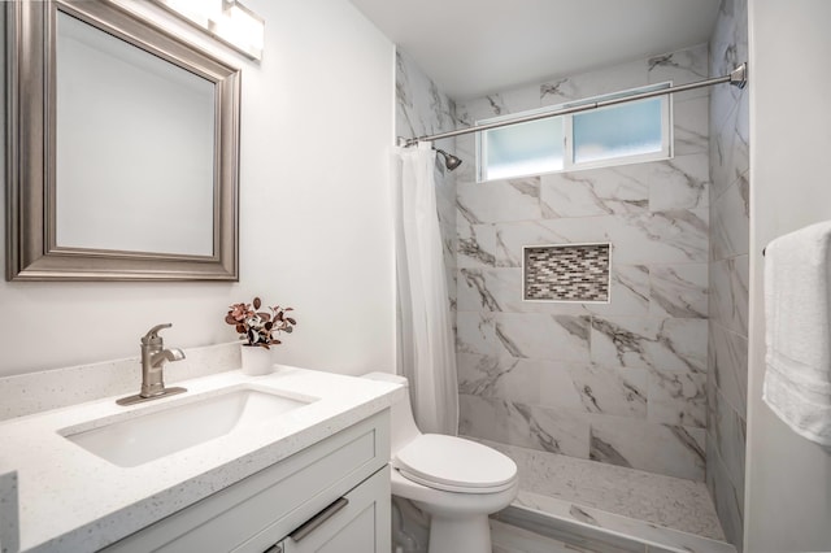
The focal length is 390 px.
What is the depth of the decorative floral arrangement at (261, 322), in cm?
128.2
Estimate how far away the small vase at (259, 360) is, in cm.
124.3
